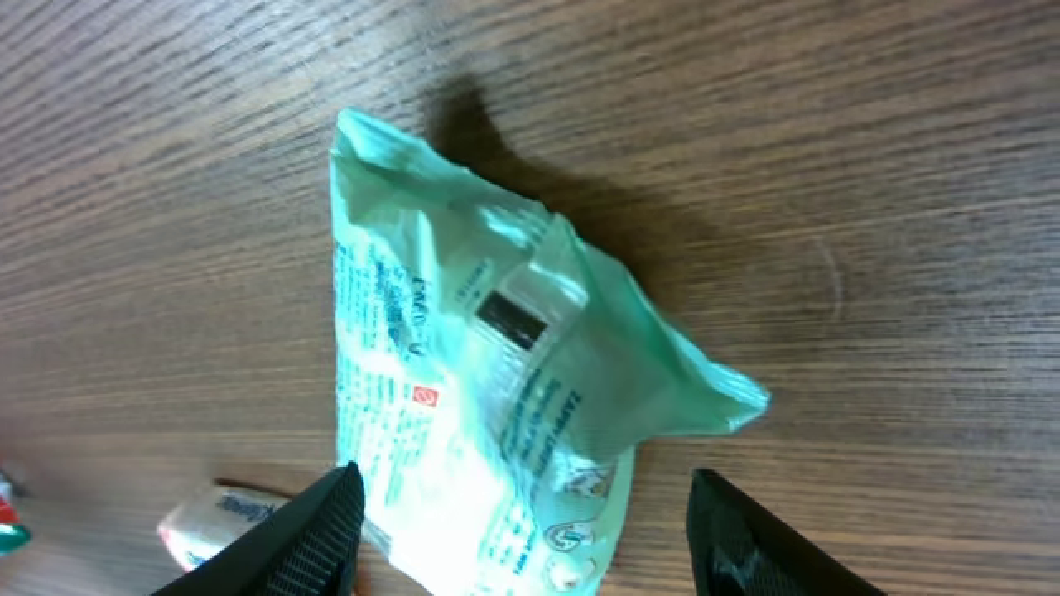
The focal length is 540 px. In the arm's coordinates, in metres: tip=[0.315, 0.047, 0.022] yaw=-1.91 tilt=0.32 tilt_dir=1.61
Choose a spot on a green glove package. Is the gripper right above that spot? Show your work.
Green glove package: pixel (520, 366)
Going straight down, the gripper lands at: (523, 494)
Gap right in the image ~ -0.001 m
Gap up in the image ~ 0.025 m
Image right, in the arm's axes = (cos(yaw), sin(yaw)) = (cos(-1.91), sin(-1.91)) = (-0.333, -0.943)
Image up, in the arm's axes = (-sin(yaw), cos(yaw)) = (0.943, -0.333)
Move = gap right * image right + gap up * image up = -0.001 * (-0.333, -0.943) + 0.025 * (0.943, -0.333) = (0.024, -0.007) m
Goal = tip + move = (0.315, 0.047) + (0.024, -0.007) = (0.339, 0.040) m
Distance to move = sqrt(0.024**2 + (-0.007)**2) = 0.025 m
Lined up (within 0.02 m)? 0.025 >= 0.02, so no
